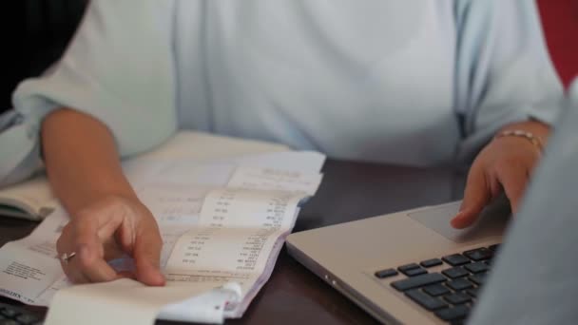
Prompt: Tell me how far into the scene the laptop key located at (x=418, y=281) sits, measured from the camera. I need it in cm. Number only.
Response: 90.8

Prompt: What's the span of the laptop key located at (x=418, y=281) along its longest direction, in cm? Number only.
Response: 4.3

